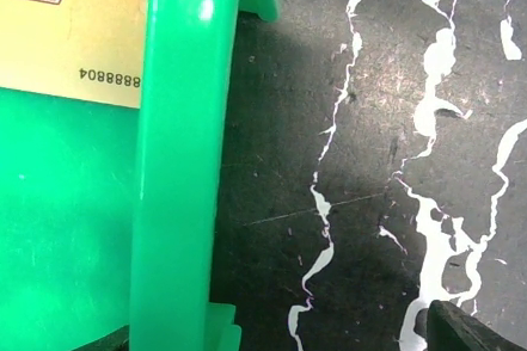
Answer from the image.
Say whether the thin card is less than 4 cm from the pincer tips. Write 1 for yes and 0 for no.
0
